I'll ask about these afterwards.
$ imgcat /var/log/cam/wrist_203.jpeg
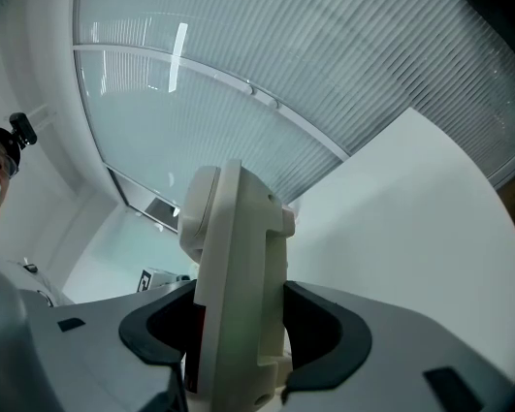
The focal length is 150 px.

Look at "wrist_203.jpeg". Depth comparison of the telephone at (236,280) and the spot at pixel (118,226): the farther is the spot at pixel (118,226).
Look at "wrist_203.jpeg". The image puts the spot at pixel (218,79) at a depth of 41.1 centimeters.
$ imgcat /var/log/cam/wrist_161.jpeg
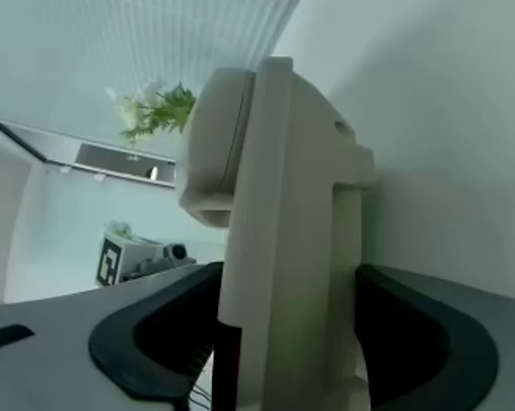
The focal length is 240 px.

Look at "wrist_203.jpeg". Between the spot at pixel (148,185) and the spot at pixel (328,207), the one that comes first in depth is the spot at pixel (328,207).
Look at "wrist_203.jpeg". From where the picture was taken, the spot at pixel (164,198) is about 110.5 centimeters away.
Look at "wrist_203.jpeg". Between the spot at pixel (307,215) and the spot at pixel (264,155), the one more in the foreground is the spot at pixel (307,215).
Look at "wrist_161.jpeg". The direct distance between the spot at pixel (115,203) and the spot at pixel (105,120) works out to 121.4 centimeters.
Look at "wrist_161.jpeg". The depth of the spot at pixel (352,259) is 9.3 centimeters.
